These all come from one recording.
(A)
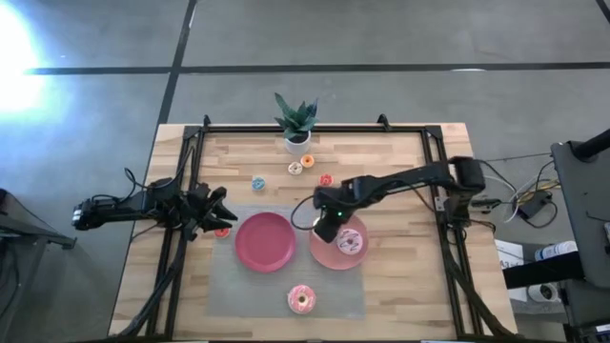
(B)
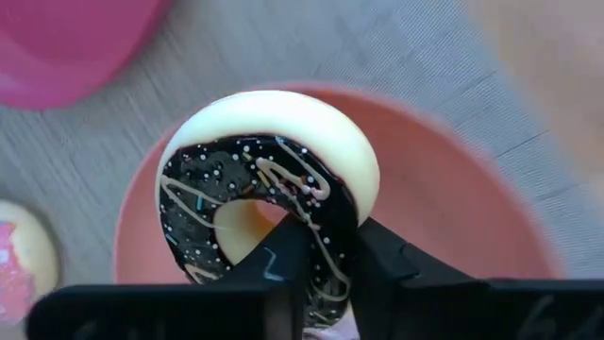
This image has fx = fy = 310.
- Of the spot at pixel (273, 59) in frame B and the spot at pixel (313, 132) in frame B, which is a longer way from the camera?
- the spot at pixel (273, 59) in frame B
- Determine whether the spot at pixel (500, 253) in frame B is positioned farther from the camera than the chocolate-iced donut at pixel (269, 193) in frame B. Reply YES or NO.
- YES
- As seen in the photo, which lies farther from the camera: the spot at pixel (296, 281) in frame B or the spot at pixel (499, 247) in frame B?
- the spot at pixel (499, 247) in frame B
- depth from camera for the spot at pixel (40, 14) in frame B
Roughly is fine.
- 0.18m
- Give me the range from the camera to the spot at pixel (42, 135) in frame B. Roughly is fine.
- 0.20m
